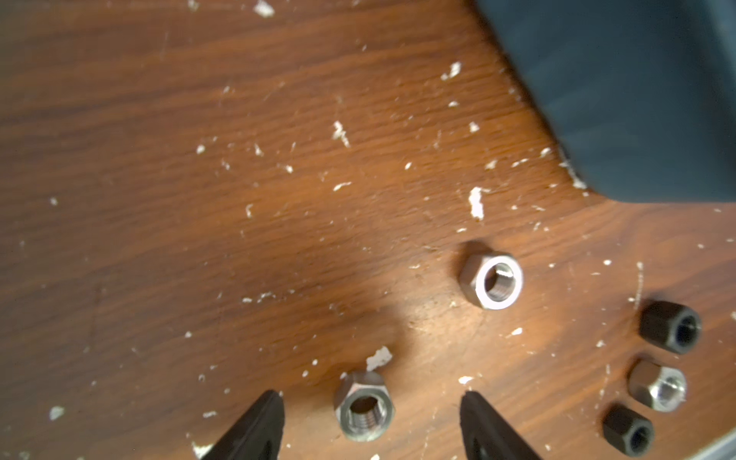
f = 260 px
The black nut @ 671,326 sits 172 millimeters from the gripper's fingertips.
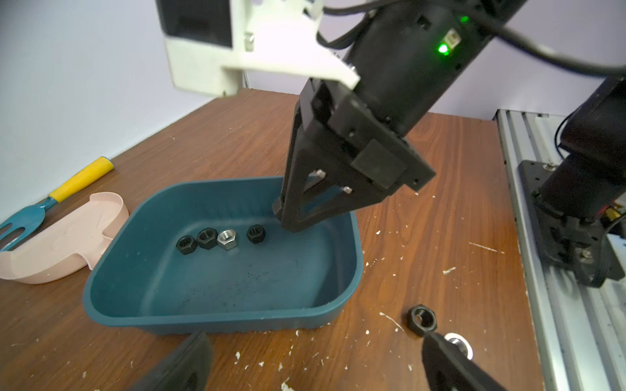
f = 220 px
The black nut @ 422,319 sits 172 millimeters from the gripper's fingertips.
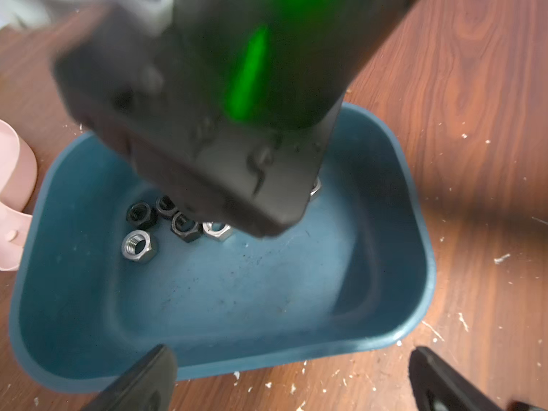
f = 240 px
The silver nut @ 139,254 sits 163 millimeters from the gripper's fingertips.
